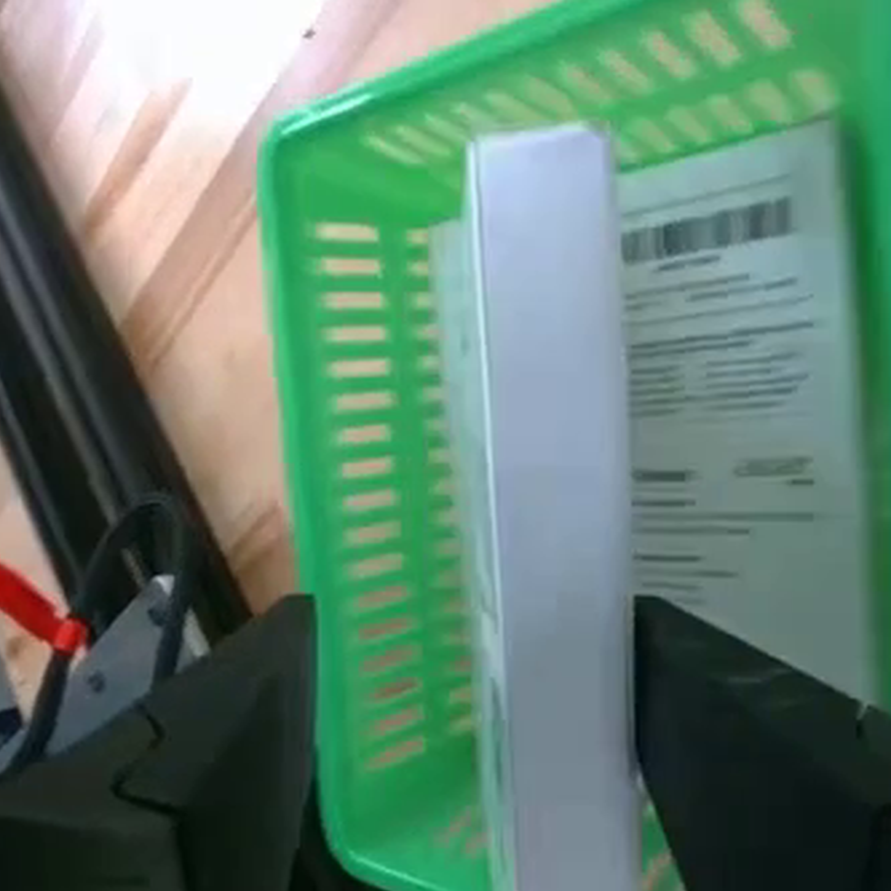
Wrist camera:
Q1. If you stuck a marker halfway between the long white stick at x=547, y=528 and the white printed label at x=731, y=394, which side of the marker would the white printed label at x=731, y=394 be on, right or left?
A1. right

Q2. If the frame stays fixed, which way must the picture move to put the white printed label at x=731, y=394 in the centre, right or left?
A2. left

Q3. If the white printed label at x=731, y=394 gets picked up only if it is not farther from the camera than the long white stick at x=547, y=528, does the white printed label at x=731, y=394 get picked up?
A3. no

